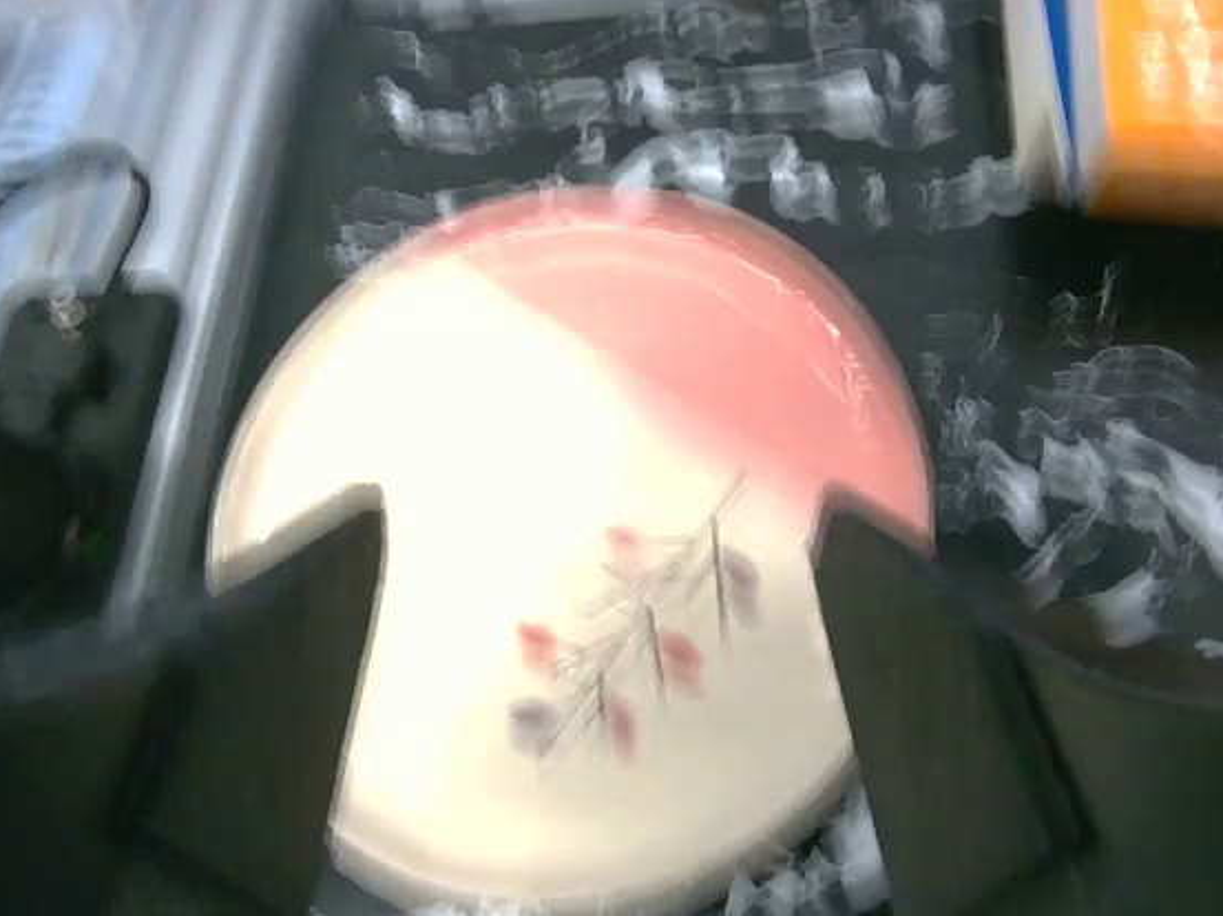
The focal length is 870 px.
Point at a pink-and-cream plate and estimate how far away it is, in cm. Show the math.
Pixel: (571, 518)
Edges: (445, 223), (732, 875)
Apparent size = √((732 − 445)² + (875 − 223)²) = 712 px
Physical size ≈ 23.0 cm
Depth = focal length × physical size ÷ apparent size = 870 × 23.0 ÷ 712 = 28.1 cm
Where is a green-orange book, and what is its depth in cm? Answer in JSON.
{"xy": [1168, 32], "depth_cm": 24.6}
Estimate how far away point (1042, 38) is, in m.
0.282
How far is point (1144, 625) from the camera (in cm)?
23.1
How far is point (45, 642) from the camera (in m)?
0.266
